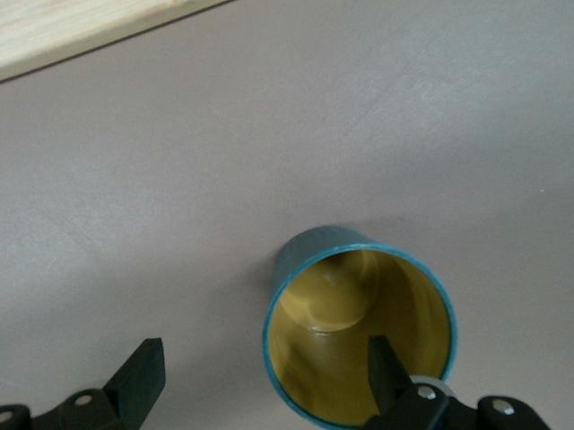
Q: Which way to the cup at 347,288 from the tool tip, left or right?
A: right
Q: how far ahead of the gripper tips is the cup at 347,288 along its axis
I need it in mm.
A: 71
